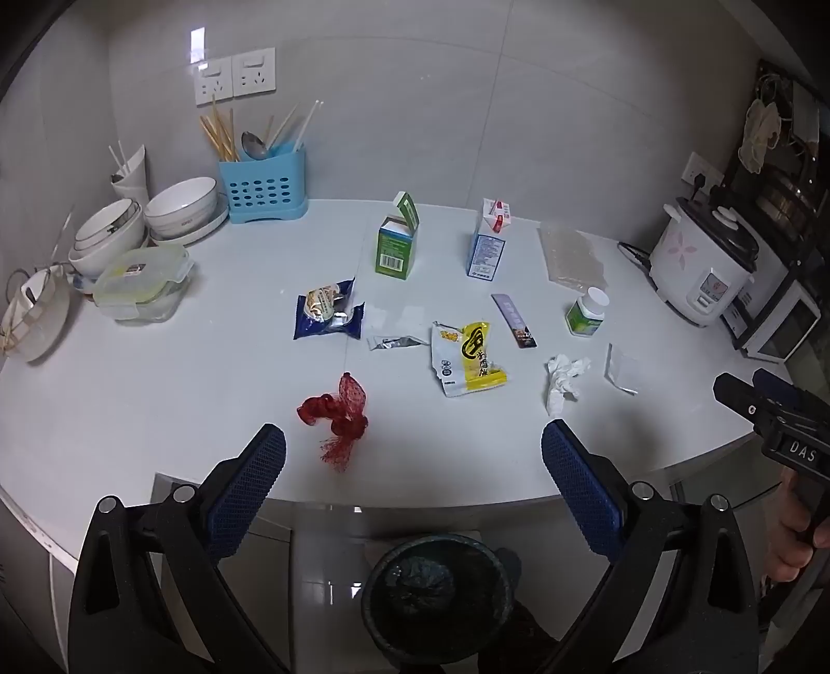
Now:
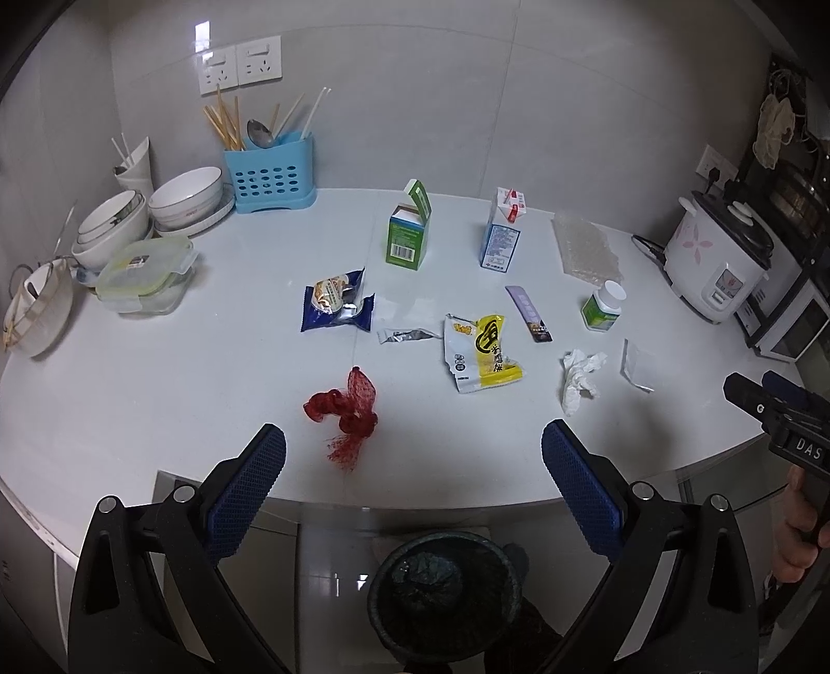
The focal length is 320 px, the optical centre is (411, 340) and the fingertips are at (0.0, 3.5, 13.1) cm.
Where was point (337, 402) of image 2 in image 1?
[329, 406]
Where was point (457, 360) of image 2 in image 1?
[444, 365]
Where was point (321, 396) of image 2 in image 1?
[314, 401]
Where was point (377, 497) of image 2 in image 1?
[369, 498]
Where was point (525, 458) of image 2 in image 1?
[513, 460]
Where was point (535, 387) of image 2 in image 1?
[520, 391]
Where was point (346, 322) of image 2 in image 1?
[337, 330]
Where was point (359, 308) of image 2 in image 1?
[349, 317]
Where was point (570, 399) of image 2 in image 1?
[554, 402]
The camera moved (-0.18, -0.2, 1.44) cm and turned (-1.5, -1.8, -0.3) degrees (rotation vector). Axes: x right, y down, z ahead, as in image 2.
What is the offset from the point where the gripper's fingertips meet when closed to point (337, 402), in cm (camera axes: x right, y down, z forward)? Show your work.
Same point in image 1: (329, 406)
Lens distortion: small
With the camera's turn undone = (329, 406) rotated by (1.5, 1.8, 0.3) degrees = (340, 396)
Parallax in y = 396 - 402 = -6 px, too small to triangulate
Depth ≈ 28.1 cm
Right of the camera ≈ -6.7 cm
Down from the camera ≈ 5.6 cm
From the fingertips = (right, down, depth) - fingertips = (-6.7, 5.6, 28.1) - (0.0, 3.5, 13.1) = (-6.7, 2.1, 15.0) cm
Between the fingers? no
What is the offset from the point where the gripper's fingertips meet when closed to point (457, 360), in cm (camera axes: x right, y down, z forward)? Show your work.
Same point in image 1: (444, 365)
Lens distortion: small
With the camera's turn undone = (444, 365) rotated by (1.5, 1.8, 0.3) degrees = (454, 357)
Parallax in x = 454 - 457 = -3 px, too small to triangulate
Depth ≈ 33.6 cm
Right of the camera = (x - centre x) * depth / focal length = (457 - 411) * 33.6 / 320 = 4.8 cm
Down from the camera = (y - centre y) * depth / focal length = (360 - 340) * 33.6 / 320 = 2.1 cm
From the fingertips = (right, down, depth) - fingertips = (4.8, 2.1, 33.6) - (0.0, 3.5, 13.1) = (4.8, -1.4, 20.5) cm
Between the fingers? no
